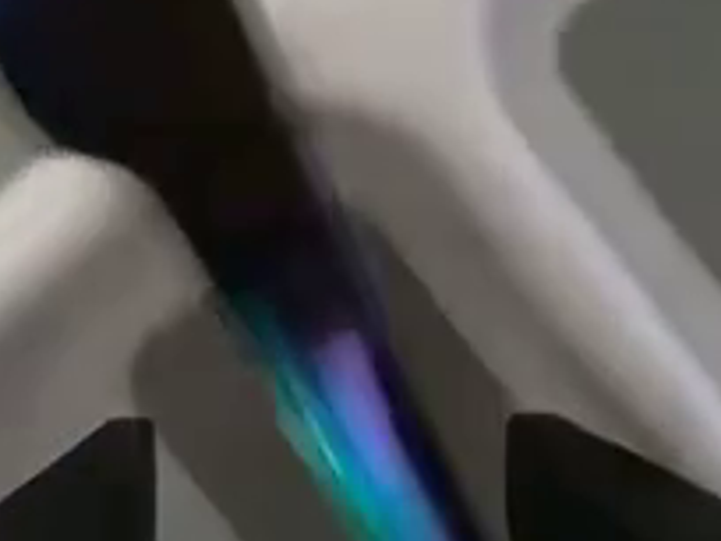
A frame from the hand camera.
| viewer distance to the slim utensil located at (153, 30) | 0.108 m |
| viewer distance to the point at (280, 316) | 0.115 m |
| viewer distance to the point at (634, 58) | 0.124 m |
